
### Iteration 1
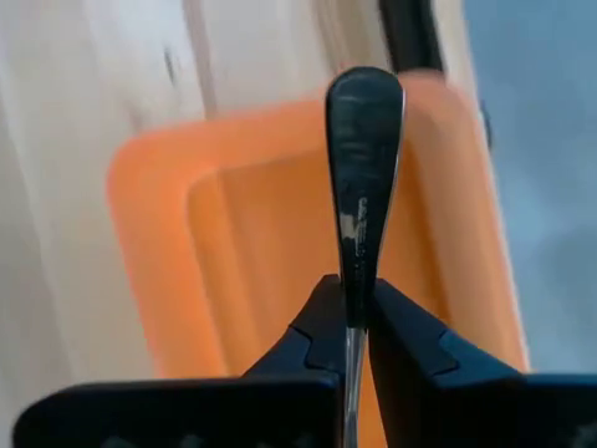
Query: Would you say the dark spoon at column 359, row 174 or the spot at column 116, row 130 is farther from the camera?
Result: The spot at column 116, row 130

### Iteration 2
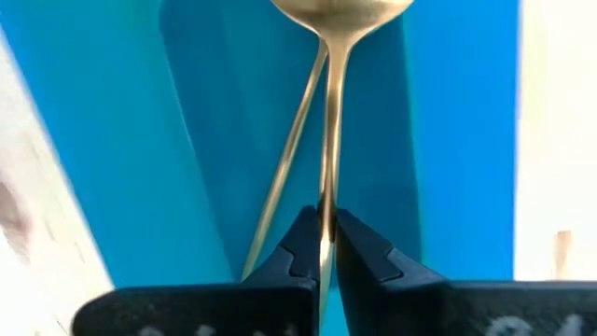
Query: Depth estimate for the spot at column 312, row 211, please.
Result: 9.9 cm
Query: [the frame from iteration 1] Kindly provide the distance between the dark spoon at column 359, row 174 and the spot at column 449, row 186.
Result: 9.2 cm
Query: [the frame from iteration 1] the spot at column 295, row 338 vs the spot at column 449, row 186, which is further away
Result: The spot at column 449, row 186

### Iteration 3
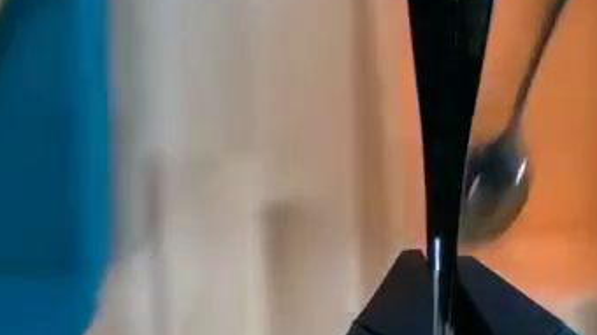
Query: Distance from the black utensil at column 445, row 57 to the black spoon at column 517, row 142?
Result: 19.2 cm

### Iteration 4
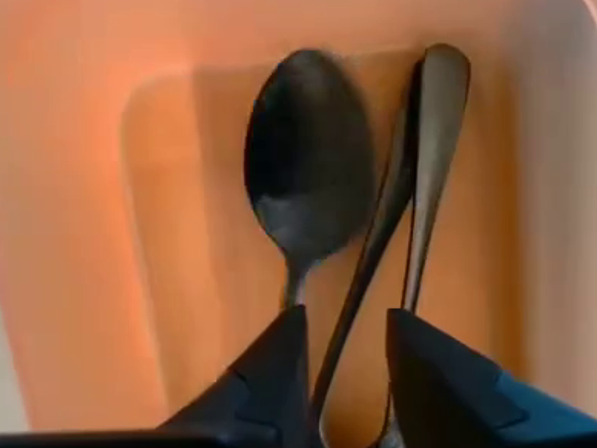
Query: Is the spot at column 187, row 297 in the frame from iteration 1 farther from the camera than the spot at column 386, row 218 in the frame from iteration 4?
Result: Yes
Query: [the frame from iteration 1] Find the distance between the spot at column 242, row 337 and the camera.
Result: 20.2 cm
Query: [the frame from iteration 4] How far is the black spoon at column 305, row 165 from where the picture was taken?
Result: 13.3 cm
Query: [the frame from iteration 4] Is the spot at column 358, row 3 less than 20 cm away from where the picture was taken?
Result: Yes
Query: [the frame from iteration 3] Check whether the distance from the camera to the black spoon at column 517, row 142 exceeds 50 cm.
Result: No
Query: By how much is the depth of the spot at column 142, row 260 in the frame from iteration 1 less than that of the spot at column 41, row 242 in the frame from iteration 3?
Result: 5.3 cm
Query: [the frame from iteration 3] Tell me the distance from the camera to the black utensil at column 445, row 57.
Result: 8.7 cm
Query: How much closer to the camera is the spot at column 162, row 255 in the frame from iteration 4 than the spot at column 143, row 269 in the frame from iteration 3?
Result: 10.5 cm
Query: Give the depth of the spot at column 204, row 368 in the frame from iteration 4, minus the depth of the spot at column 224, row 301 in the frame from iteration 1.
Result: -4.3 cm
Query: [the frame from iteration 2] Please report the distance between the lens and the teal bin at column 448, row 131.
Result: 13.8 cm
